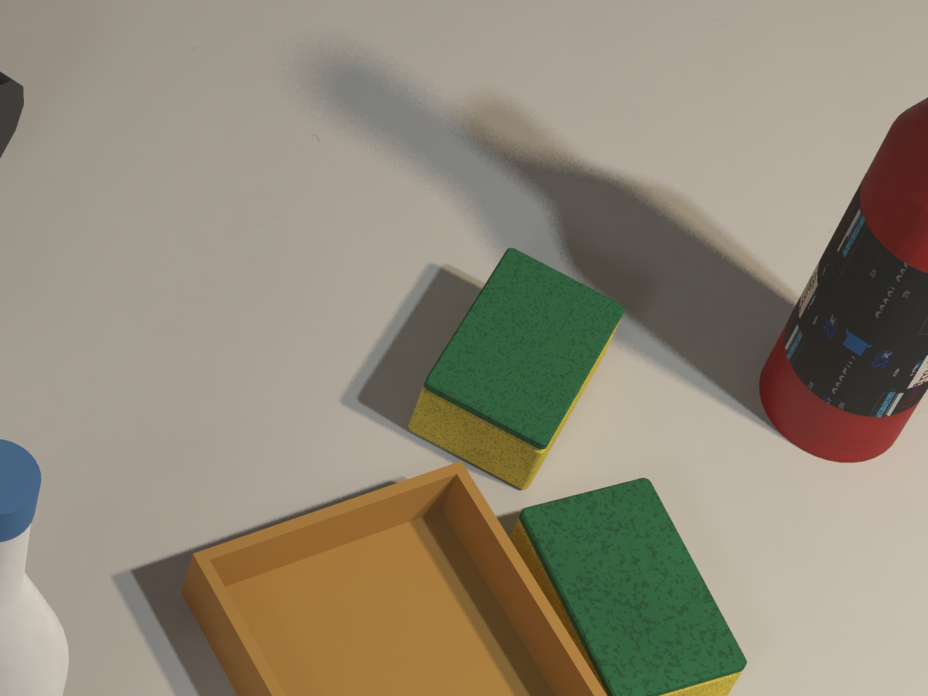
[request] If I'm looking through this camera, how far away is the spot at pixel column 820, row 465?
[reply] Approximately 1.40 metres
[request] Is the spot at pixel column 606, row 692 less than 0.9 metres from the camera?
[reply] No
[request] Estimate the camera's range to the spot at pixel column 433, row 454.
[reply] Approximately 1.35 metres
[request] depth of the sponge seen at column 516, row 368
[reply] Approximately 1.34 metres
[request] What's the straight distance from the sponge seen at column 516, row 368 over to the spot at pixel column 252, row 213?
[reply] Approximately 0.17 metres
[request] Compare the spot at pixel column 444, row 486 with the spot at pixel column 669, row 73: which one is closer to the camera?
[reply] The spot at pixel column 444, row 486
